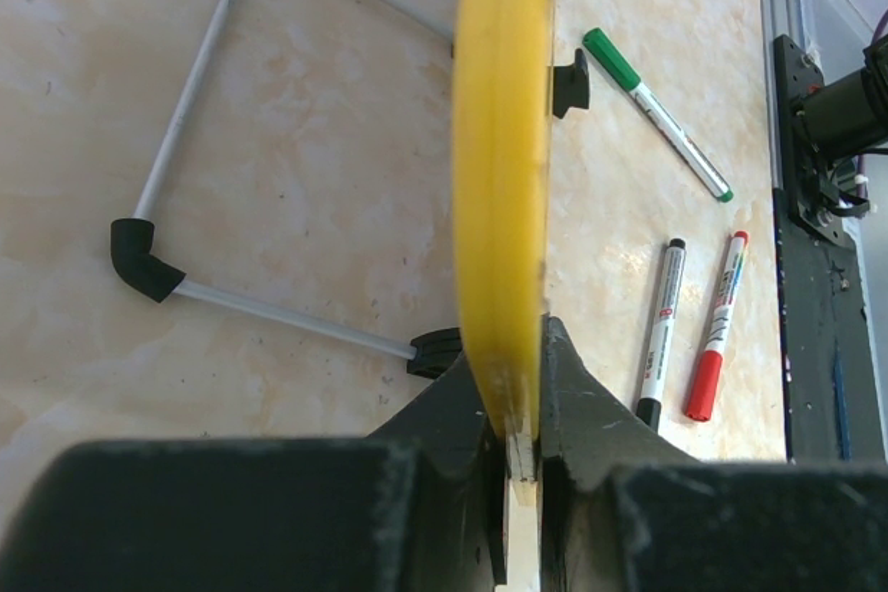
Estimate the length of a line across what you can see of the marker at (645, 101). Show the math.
True size ≈ 14.0 cm
Edge pixels: (588, 32), (727, 200)
Apparent size = √((727 − 588)² + (200 − 32)²) = 218 px
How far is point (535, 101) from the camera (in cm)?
6.3
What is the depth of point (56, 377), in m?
0.16
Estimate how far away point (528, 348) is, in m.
0.07
